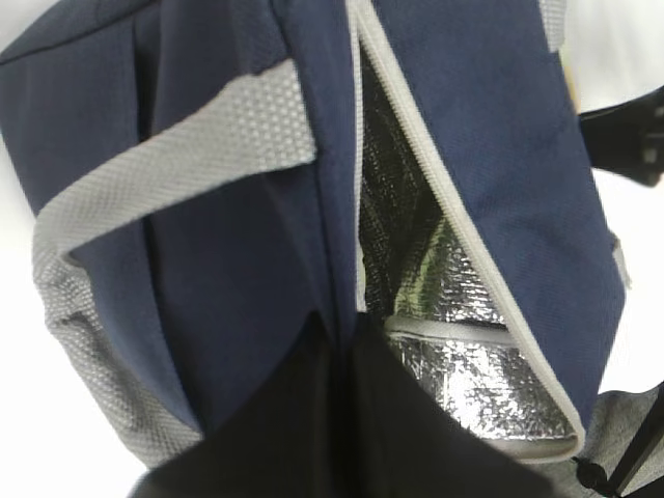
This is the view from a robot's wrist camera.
### distance camera point <382, 356>
Use cm.
Estimated at 9.5 cm.

### What distance separates point <276, 380> from the camera in cm?
Close to 8.5 cm.

### Based on this photo, what's the distance between point <362, 392> and point <248, 434> in cm?
approx 2.2 cm

### Point <362, 392> is less than 20 cm from camera, true? (Y/N)
Y

### How far are point <259, 404> and point <469, 453> from each other in cm?
3.1 cm

